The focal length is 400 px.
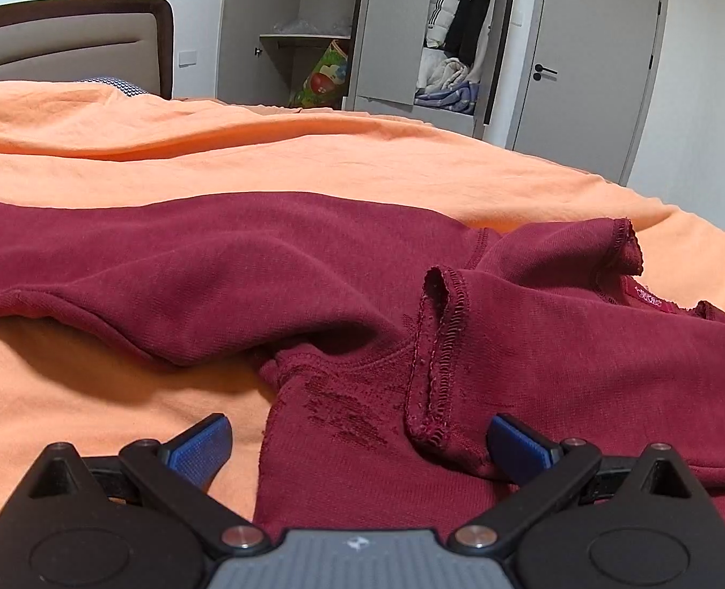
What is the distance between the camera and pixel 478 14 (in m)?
2.150

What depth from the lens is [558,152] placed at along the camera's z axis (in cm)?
241.8

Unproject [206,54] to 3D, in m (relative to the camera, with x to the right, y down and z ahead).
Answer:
(-1.003, -1.573, 2.131)

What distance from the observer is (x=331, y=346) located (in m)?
0.164

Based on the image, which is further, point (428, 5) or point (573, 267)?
point (428, 5)

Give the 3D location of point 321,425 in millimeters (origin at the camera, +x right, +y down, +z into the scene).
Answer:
(-14, 46, 135)

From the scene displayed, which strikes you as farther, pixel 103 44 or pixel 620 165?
pixel 620 165

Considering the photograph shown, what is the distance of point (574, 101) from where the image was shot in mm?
2201

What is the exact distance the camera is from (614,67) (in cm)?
197.5

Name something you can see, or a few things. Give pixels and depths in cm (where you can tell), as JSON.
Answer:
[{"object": "padded headboard", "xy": [50, 44]}, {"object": "orange bed cover", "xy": [302, 163], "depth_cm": 41.5}, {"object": "open wardrobe", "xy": [452, 34], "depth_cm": 227.4}]

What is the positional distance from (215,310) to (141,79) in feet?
6.331

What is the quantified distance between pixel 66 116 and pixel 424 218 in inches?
27.25

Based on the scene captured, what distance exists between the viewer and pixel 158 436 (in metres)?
0.133

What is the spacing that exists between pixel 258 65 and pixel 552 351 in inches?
126.24

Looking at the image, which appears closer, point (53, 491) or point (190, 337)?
point (53, 491)

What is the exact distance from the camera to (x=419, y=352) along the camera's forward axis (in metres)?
0.158

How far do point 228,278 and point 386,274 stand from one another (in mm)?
74

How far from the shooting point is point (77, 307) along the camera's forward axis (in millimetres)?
137
